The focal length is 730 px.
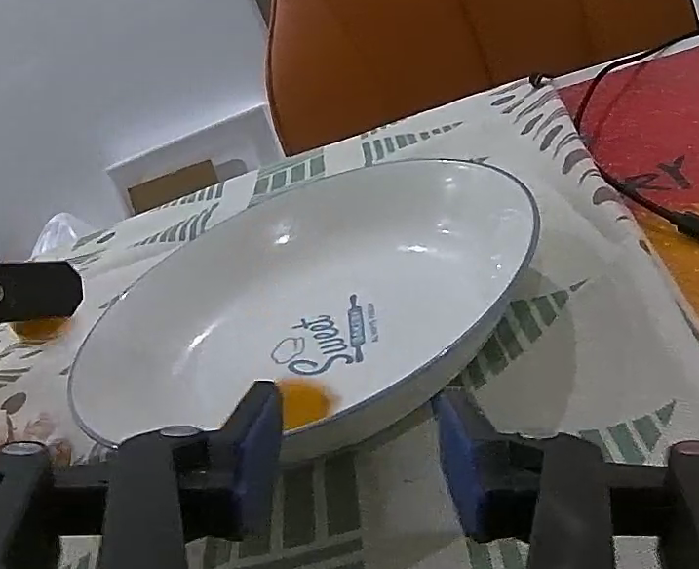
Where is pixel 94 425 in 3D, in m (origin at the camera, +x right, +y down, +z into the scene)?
(-0.095, 0.054, 0.258)

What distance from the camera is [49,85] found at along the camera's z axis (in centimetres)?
173.3

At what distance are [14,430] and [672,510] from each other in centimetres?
34.8

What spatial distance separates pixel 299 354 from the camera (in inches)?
12.31

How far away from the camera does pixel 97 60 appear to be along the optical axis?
1.703m

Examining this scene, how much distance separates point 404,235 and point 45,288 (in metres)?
0.195

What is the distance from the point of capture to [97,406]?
0.917 feet

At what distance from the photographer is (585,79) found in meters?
0.494

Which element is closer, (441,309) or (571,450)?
(571,450)

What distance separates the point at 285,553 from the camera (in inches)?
8.73

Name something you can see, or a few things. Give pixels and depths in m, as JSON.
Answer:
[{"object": "orange fruit", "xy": [305, 399], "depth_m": 0.251}]

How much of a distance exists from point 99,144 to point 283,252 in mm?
1600

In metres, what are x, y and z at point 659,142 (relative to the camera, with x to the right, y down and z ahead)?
(0.175, -0.078, 0.379)

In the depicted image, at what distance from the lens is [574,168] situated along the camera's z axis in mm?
327

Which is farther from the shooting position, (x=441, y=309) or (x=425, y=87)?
(x=425, y=87)

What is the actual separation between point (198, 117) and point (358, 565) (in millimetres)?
1687

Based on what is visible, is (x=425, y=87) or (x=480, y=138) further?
(x=425, y=87)

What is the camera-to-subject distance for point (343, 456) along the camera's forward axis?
9.97 inches
